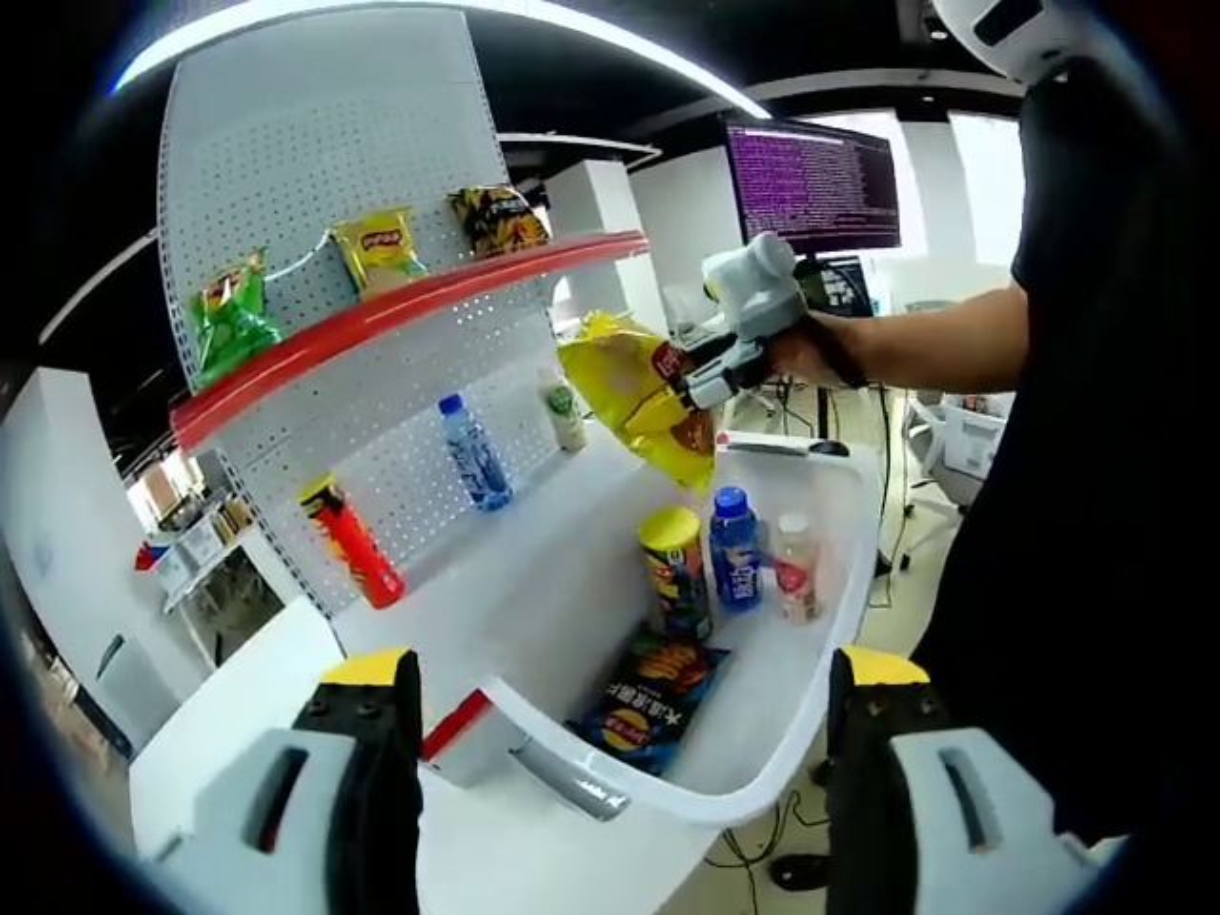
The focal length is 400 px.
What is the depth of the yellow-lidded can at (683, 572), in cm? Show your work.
Actual size ~ 5.8 cm
Edge pixels: (653, 576), (702, 570)
Apparent size = sqrt((702 - 653)**2 + (576 - 570)**2) = 49 px
Distance = focal length * actual size / apparent size = 400 * 5.8 / 49 = 47.3 cm
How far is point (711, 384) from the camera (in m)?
0.30
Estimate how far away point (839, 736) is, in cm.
6.6
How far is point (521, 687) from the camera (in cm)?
36.6
